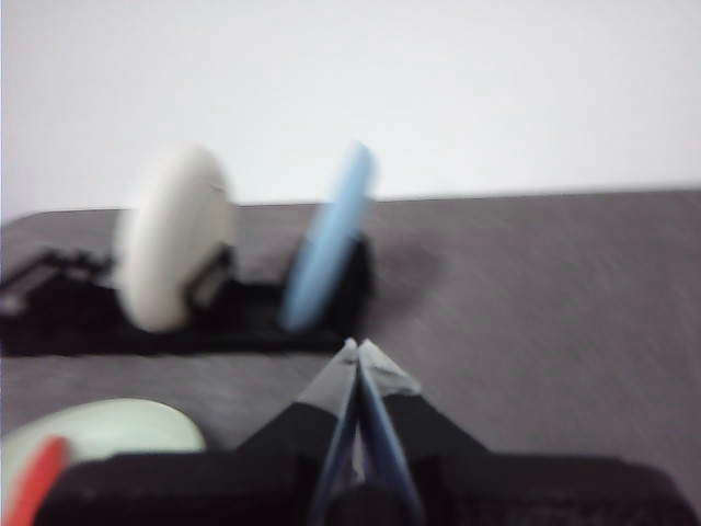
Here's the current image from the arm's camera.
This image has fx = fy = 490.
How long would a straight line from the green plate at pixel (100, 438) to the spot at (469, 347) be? It comes to 33.0 cm.
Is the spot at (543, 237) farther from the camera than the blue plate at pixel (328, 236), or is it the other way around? The spot at (543, 237) is farther.
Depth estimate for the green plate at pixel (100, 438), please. 41.5 cm from the camera.
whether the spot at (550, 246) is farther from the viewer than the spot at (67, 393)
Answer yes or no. yes
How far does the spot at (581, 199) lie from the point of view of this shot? 71.2 cm from the camera.
